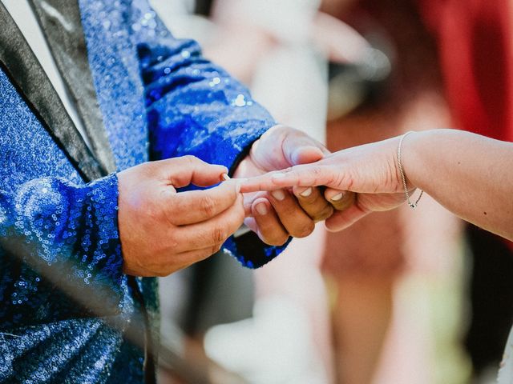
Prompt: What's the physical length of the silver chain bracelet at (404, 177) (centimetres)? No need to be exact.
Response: 7cm

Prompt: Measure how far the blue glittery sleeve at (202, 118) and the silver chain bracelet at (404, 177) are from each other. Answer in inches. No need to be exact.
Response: 8in

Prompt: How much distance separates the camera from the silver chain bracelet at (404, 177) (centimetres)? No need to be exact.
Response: 72cm

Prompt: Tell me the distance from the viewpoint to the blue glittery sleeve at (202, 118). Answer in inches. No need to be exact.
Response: 31in

